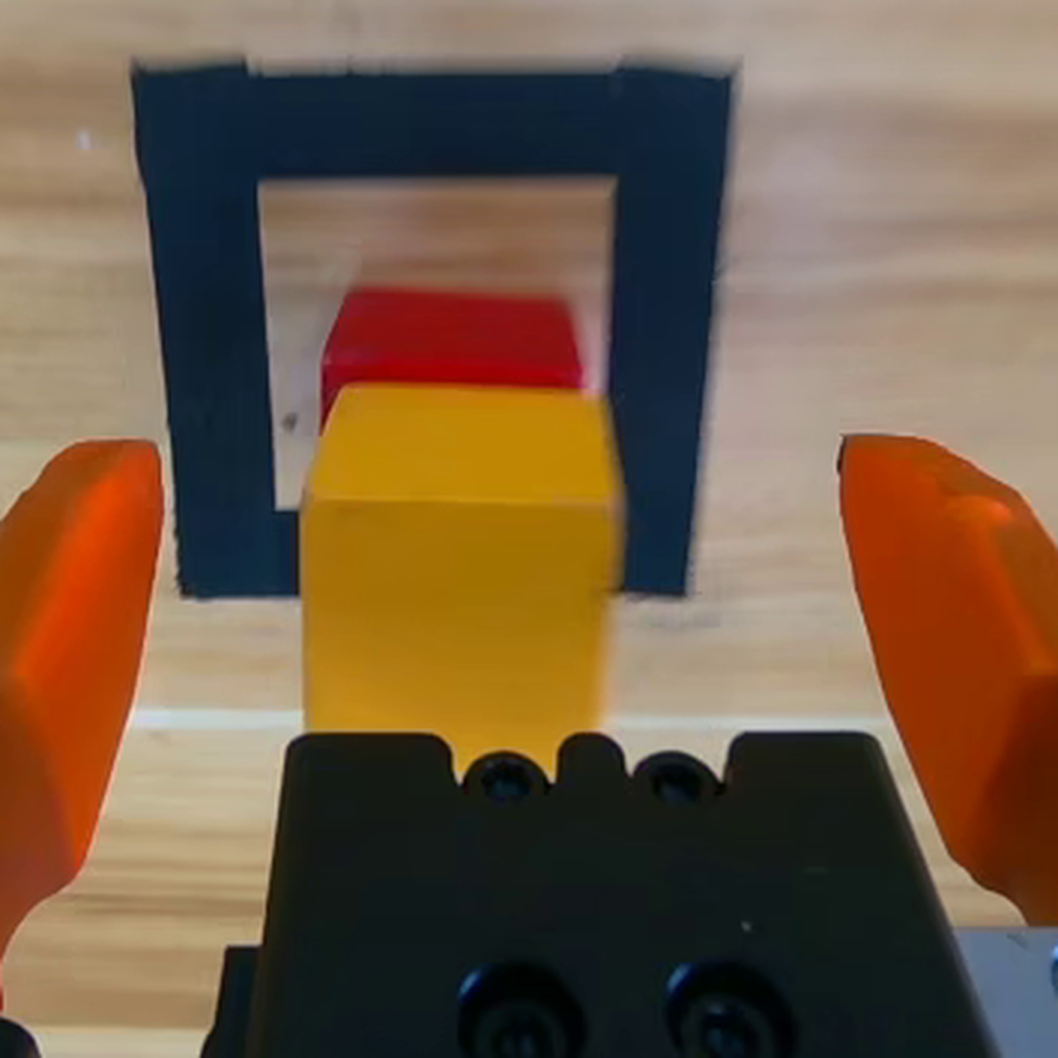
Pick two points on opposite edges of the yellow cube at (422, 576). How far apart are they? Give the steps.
Real span ≈ 3.8 cm
Opposite edges: (303, 576), (617, 576)
Span in pixels = 617 - 303 = 314 px
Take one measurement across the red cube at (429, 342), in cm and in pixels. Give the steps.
Real span ≈ 4.5 cm
Opposite edges: (324, 354), (576, 327)
Span in pixels = sqrt((576 - 324)^2 + (354 - 327)^2) = 253 px
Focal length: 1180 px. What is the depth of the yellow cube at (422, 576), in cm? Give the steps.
Distance = focal length * real span / span in pixels = 1180 * 3.8 / 314 = 14.3 cm
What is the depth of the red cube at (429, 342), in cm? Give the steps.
Distance = focal length * real span / span in pixels = 1180 * 4.5 / 253 = 21.0 cm
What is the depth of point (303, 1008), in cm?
6.6
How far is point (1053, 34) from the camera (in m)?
0.193
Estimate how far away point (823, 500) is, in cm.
22.5
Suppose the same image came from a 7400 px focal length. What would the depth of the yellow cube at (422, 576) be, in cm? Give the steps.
Distance = focal length * real span / span in pixels = 7400 * 3.8 / 314 = 89.6 cm
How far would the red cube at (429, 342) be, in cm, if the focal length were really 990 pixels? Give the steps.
Distance = focal length * real span / span in pixels = 990 * 4.5 / 253 = 17.6 cm
